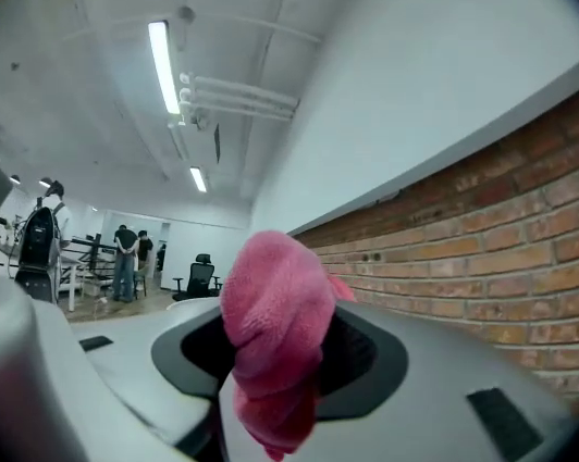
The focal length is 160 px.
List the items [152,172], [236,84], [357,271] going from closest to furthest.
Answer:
[357,271] → [236,84] → [152,172]

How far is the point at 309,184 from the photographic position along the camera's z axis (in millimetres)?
1032

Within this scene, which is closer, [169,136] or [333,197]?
[333,197]

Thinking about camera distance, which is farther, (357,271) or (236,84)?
(236,84)

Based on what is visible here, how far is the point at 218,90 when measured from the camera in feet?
4.028

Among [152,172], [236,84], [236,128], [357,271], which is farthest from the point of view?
[152,172]

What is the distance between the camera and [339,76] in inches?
27.78

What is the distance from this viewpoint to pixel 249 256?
8.1 cm

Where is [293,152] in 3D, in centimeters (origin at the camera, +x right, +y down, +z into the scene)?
(3.9, -72.6, 141.2)

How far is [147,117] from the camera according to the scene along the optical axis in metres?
1.804

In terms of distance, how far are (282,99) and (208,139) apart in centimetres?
124.1

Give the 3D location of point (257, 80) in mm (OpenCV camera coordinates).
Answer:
(-348, -1667, 1368)

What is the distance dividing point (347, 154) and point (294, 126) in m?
1.095

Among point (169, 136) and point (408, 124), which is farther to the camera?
point (169, 136)

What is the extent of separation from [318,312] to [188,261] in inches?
184.10

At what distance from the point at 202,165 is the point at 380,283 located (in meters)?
3.046

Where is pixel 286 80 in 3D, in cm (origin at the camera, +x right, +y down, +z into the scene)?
(-1.4, -162.0, 135.2)

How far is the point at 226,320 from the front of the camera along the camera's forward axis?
74 mm

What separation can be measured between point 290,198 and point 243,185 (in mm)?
2786

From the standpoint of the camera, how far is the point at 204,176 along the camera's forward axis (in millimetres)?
3035

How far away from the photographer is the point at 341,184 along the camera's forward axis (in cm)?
70.8

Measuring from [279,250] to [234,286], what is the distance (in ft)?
0.093

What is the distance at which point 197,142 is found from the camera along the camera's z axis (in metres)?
1.973
